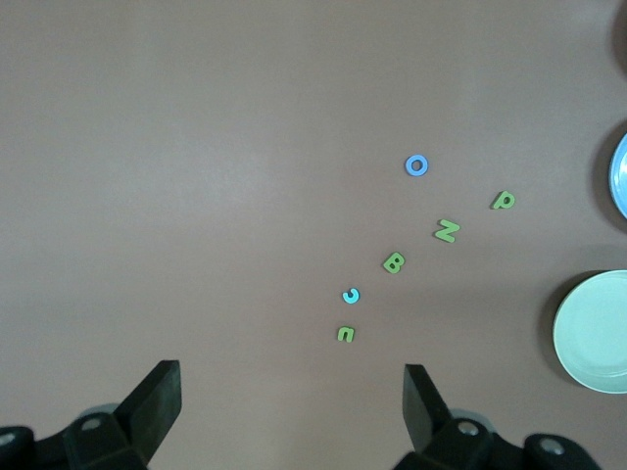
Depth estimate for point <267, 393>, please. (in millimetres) 648 millimetres
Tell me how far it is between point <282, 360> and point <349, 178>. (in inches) 12.7 inches
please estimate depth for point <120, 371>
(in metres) 0.656 metres
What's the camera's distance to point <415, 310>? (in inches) 24.6 inches
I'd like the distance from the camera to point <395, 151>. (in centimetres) 60.2 centimetres
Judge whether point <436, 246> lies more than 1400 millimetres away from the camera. No
